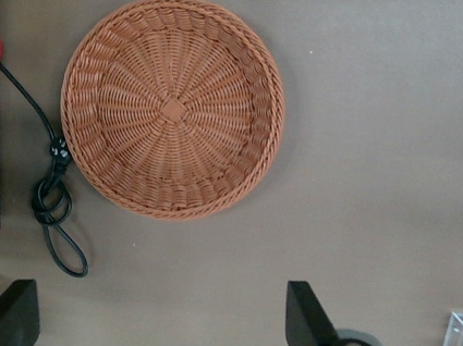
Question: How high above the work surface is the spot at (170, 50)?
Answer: It's 0.017 m up.

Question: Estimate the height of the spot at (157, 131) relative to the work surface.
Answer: Its height is 0.017 m.

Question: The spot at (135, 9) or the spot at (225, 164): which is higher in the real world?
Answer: It's the spot at (135, 9).

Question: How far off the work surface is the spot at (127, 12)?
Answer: It's 0.058 m up.

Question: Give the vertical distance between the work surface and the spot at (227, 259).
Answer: It's 0.000 m up.

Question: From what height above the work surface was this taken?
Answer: The camera is at 0.599 m.

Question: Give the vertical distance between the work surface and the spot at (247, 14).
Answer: It's 0.000 m up.

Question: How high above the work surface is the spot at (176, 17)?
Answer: It's 0.039 m up.

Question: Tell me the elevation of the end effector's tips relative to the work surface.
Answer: The tips are 0.453 m up.

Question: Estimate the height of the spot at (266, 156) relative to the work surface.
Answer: It's 0.057 m up.

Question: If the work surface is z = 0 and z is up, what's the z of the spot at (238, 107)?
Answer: Its height is 0.018 m.

